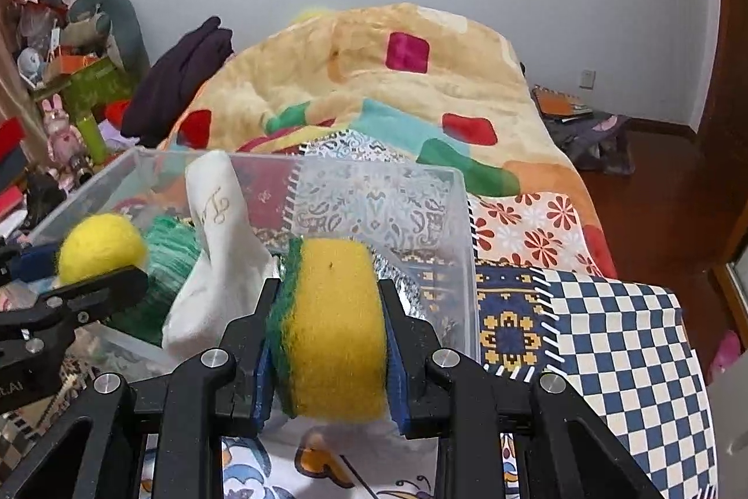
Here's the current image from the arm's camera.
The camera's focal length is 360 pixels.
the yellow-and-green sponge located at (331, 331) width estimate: 1.2 inches.
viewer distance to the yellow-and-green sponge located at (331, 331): 3.5 inches.
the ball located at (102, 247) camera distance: 5.5 inches.
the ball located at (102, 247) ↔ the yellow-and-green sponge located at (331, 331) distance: 4.6 inches.
